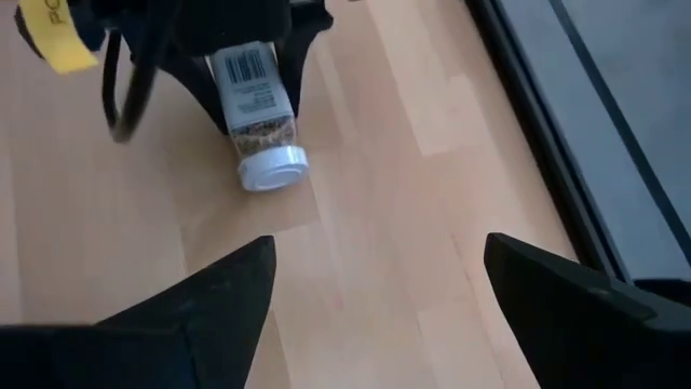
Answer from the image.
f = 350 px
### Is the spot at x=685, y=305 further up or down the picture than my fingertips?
down

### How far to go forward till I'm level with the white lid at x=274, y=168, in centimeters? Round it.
11 cm

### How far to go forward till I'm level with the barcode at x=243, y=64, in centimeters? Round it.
15 cm

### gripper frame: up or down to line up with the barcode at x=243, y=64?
up

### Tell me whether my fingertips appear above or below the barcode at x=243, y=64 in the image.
below

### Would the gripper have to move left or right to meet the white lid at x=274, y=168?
left

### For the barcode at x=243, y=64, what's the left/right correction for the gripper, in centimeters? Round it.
left 8 cm

